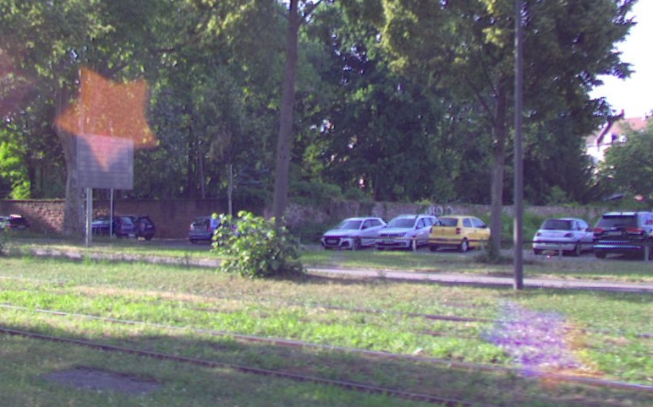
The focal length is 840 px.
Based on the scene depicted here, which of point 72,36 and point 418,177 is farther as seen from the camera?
point 418,177

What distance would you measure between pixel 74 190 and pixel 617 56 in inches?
1021

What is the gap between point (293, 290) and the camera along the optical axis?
48.7ft

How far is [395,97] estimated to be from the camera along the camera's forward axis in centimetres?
6814

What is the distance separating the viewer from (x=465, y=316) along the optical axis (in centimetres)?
1187

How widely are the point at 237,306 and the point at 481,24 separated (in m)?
14.2

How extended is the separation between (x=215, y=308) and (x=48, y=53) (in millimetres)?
14009

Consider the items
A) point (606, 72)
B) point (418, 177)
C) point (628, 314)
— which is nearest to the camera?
point (628, 314)

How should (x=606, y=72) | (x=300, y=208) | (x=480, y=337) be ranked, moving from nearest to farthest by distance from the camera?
(x=480, y=337) < (x=606, y=72) < (x=300, y=208)

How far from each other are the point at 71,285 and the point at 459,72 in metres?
13.0

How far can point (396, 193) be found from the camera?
6745 centimetres

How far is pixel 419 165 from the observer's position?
71.1 meters

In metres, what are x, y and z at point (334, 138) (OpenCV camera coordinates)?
(0.57, -5.87, 79.79)

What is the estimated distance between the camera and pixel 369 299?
45.2 feet

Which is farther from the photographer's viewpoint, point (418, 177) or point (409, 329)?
point (418, 177)

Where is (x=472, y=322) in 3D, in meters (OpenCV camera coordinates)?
(1.81, 1.48, 11.12)

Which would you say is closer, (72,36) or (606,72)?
(72,36)

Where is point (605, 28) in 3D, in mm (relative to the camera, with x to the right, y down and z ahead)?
(6988, -4356, 22634)

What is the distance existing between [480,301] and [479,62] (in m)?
12.8

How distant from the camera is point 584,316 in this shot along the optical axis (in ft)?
38.4

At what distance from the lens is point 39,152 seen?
52735mm

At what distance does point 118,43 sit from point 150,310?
23457 millimetres

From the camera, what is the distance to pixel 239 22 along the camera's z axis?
16.0 m
